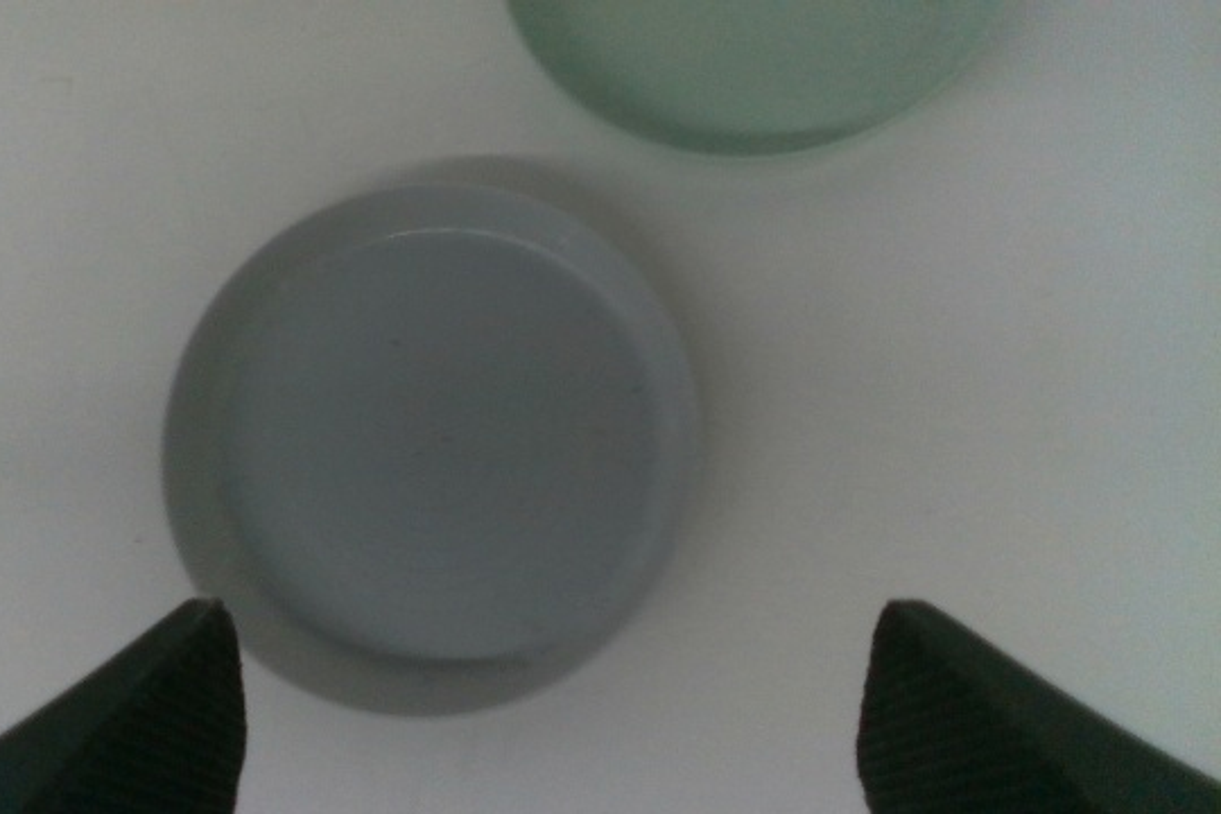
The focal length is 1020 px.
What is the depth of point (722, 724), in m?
0.331
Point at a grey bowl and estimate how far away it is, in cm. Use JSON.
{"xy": [430, 442], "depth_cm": 35.9}
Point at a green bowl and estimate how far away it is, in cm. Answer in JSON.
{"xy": [758, 68], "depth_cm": 37.5}
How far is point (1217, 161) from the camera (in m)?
0.344
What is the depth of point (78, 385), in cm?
38.3
